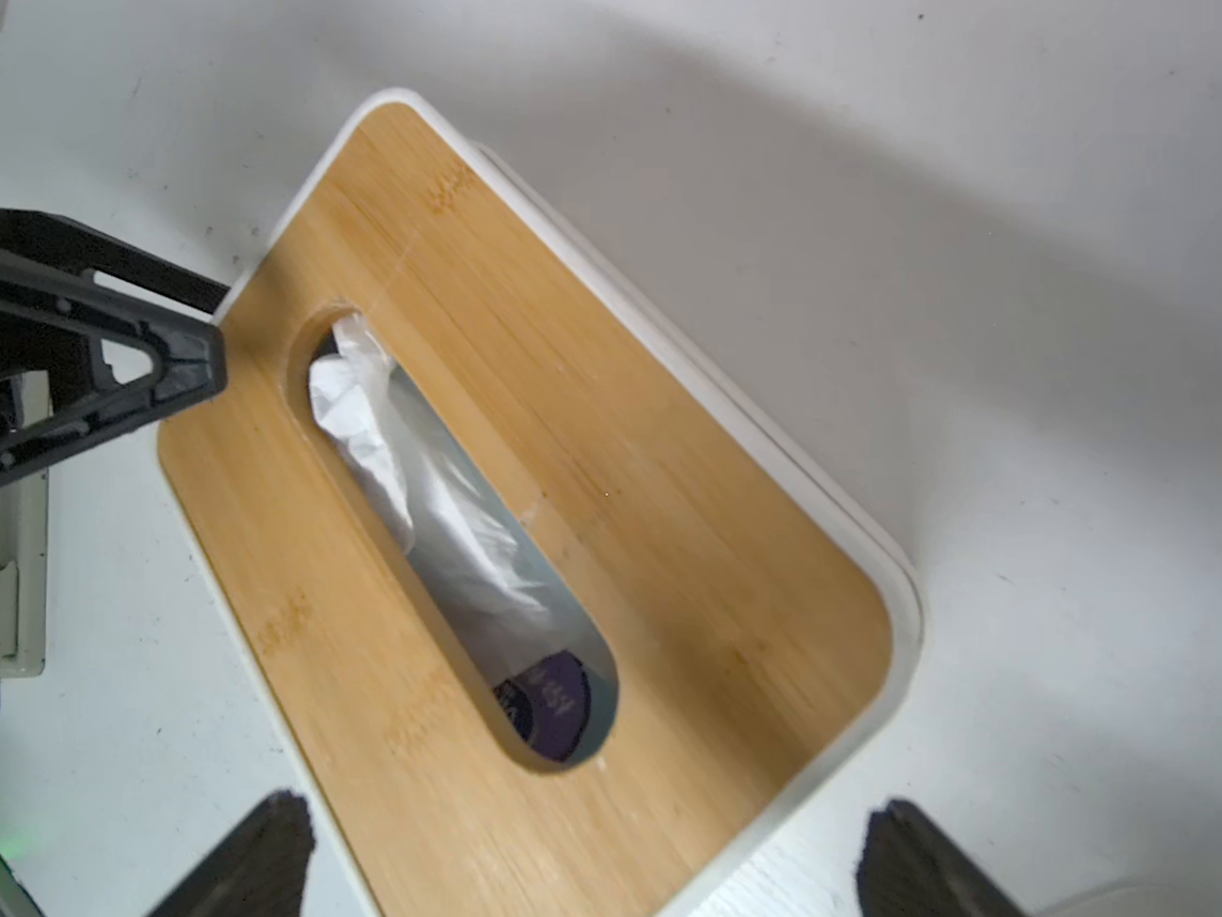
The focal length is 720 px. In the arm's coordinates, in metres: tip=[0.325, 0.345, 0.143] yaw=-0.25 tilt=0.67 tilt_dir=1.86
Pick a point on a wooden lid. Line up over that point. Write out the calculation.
Wooden lid: pixel (648, 570)
Where the gripper would land: (668, 731)
Offset right in the image ≈ -0.003 m
Offset up in the image ≈ 0.029 m
Image right, in the arm's axes = (cos(yaw), sin(yaw)) = (cos(-0.25), sin(-0.25)) = (0.969, -0.247)
Image up, in the arm's axes = (-sin(yaw), cos(yaw)) = (0.247, 0.969)
Move = offset right · image right + offset up · image up = -0.003 · (0.969, -0.247) + 0.029 · (0.247, 0.969) = (0.004, 0.029) m
Goal = tip + move = (0.325, 0.345) + (0.004, 0.029) = (0.329, 0.374) m
Distance to move = √(0.004² + 0.029²) = 0.029 m
Already lined up (within 0.02 m)? 0.029 ≥ 0.02, so no
